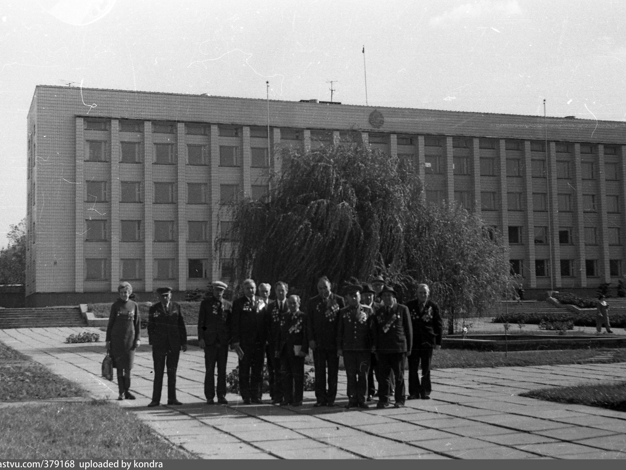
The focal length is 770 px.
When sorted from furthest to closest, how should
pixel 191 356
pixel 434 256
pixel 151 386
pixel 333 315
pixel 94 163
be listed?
1. pixel 94 163
2. pixel 434 256
3. pixel 191 356
4. pixel 151 386
5. pixel 333 315

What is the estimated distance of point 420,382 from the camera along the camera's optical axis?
11660 mm

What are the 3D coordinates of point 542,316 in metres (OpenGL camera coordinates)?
(11.15, -3.98, -37.39)

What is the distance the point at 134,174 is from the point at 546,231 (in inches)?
1234

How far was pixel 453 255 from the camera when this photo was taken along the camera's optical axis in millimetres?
26066

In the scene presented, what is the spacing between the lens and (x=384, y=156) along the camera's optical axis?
74.8ft

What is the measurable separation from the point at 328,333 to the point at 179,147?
43881 mm

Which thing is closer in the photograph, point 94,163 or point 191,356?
point 191,356

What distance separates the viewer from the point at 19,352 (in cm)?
2117

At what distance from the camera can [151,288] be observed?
2033 inches

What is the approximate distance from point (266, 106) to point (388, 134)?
9.41 meters

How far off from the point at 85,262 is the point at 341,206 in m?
34.1

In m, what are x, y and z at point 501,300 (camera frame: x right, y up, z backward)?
(7.80, -2.69, -31.86)

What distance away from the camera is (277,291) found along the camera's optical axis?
10.9 metres

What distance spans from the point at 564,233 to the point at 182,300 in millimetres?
30193

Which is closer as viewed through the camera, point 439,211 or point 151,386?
point 151,386

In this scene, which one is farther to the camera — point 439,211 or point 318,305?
point 439,211

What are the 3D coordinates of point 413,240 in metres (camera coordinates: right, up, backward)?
(2.94, -0.16, -22.43)

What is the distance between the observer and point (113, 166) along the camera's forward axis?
169 feet

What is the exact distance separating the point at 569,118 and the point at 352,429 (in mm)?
58612

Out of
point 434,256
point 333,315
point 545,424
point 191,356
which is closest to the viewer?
point 545,424

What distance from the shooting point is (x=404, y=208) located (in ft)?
71.1

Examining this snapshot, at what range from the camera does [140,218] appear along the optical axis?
171 feet
